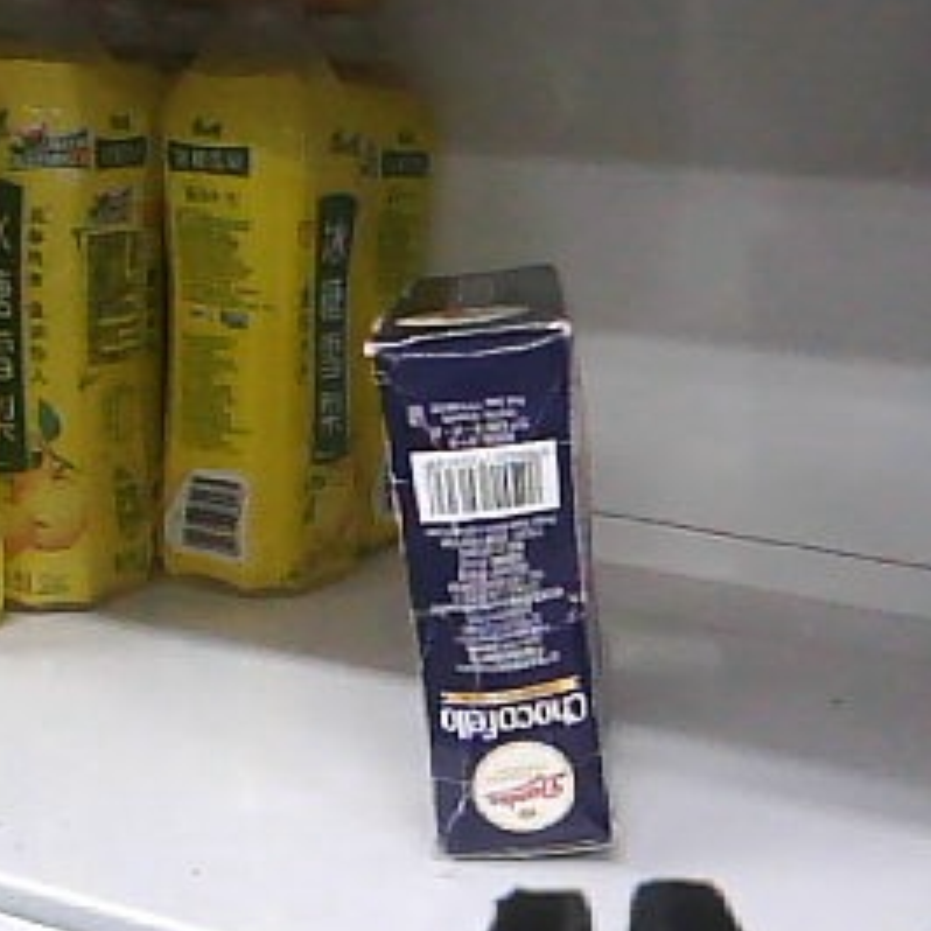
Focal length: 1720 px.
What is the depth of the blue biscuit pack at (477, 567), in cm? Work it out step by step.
Physical size ~ 3.9 cm
Edges: (407, 575), (584, 555)
Apparent size = sqrt((584 - 407)**2 + (575 - 555)**2) = 178 px
Depth = focal length * physical size / apparent size = 1720 * 3.9 / 178 = 37.7 cm
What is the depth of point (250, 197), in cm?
56.0
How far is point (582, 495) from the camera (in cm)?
38.5
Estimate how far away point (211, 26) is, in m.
0.612
